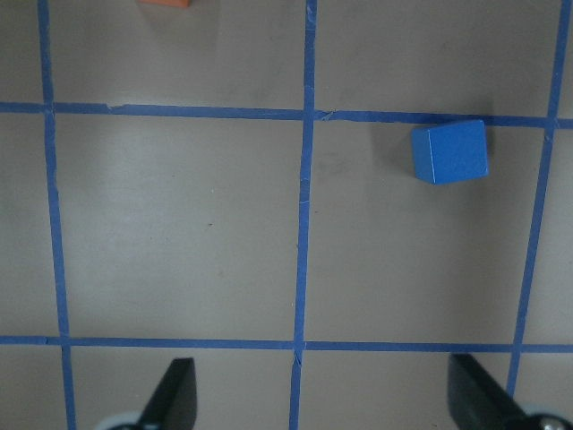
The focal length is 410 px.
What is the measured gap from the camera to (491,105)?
15.70 inches

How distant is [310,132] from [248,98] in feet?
0.219

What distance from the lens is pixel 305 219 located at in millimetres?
416

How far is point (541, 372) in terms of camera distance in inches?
17.89

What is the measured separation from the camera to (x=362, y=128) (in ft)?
1.313

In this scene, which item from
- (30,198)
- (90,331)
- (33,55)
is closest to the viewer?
(33,55)

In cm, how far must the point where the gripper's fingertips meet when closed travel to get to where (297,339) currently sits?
29.1

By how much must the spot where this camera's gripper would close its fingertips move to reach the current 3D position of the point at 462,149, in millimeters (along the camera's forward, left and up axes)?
(196, -136, 114)

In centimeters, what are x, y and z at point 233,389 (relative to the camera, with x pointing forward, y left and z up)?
(44.9, 6.4, -19.2)

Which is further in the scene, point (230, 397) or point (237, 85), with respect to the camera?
point (230, 397)

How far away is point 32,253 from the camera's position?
41.5cm

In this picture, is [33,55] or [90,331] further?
[90,331]

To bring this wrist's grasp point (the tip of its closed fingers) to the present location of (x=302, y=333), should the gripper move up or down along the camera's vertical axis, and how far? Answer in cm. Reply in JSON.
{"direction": "down", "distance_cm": 6.9}

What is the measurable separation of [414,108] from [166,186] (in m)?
0.252

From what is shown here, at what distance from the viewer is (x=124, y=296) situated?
426 mm

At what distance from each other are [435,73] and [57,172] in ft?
1.230

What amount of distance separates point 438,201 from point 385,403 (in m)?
0.231

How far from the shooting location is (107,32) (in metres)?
0.378

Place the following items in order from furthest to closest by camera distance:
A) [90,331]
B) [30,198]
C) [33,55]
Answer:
[90,331] > [30,198] > [33,55]

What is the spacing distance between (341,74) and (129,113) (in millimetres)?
204

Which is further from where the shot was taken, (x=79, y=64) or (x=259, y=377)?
(x=259, y=377)

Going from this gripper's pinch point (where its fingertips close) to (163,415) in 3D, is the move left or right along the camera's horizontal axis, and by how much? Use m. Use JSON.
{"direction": "left", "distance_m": 0.045}

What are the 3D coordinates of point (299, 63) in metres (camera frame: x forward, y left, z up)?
(0.387, -0.007, 0.139)

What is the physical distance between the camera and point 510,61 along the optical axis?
1.285 ft

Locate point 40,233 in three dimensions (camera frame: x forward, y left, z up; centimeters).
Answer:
(41.1, 25.0, -2.1)

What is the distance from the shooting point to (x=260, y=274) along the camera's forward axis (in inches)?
16.75

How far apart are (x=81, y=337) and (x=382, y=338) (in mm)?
318
